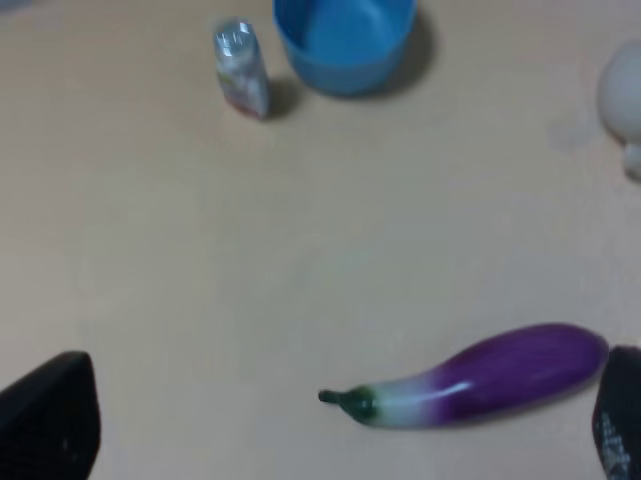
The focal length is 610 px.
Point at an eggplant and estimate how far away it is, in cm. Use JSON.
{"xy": [517, 369], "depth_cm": 41.1}
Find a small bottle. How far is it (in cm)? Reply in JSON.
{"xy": [238, 59], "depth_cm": 46.8}
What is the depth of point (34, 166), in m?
0.530
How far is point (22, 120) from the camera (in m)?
0.551
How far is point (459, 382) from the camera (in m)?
0.414
